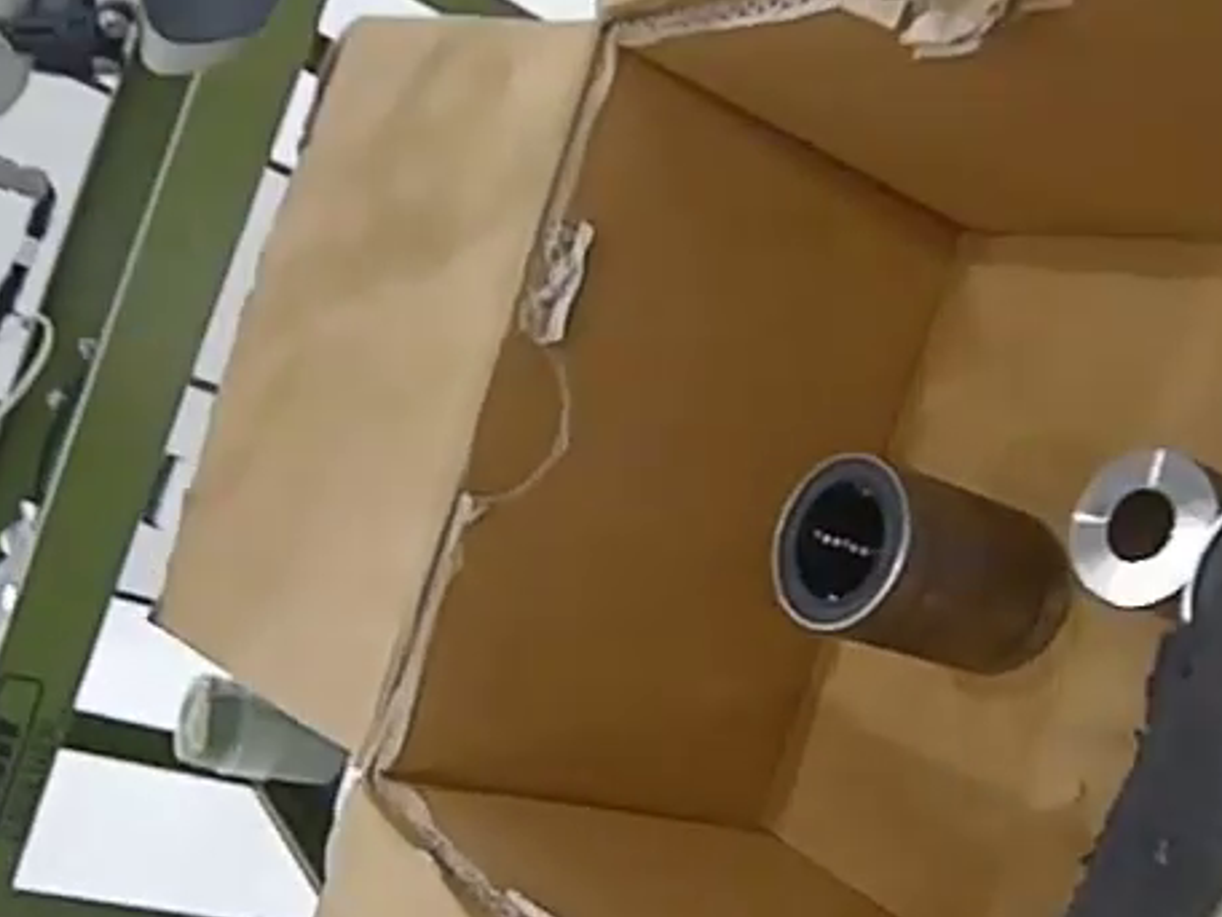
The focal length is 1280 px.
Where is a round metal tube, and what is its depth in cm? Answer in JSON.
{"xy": [899, 561], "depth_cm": 33.1}
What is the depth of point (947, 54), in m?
0.269
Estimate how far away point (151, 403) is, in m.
0.741
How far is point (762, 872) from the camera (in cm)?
39.4
